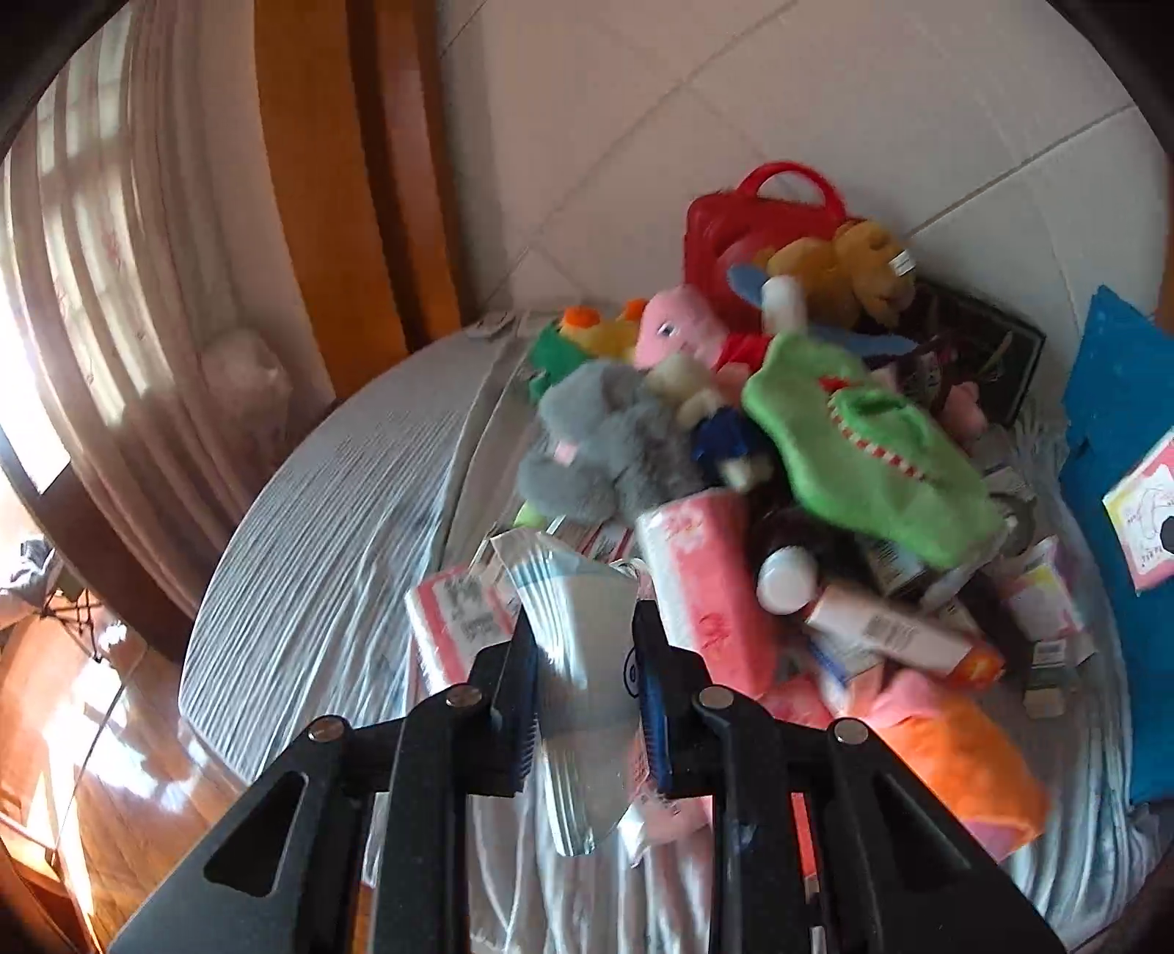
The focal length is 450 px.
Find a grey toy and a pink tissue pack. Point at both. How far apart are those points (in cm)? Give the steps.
Grey toy: at (633, 465), depth ≈ 26.7 cm
Pink tissue pack: at (690, 541), depth ≈ 22.6 cm
Offset across the image ≈ 4.8 cm
Depth offset = 26.7 − 22.6 = 4.1 cm
Distance = √(offset across the image² + depth offset²) = √(4.8² + 4.1²) = 6.3 cm
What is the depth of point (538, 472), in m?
0.298
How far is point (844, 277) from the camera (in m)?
0.380
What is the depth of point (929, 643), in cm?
18.2
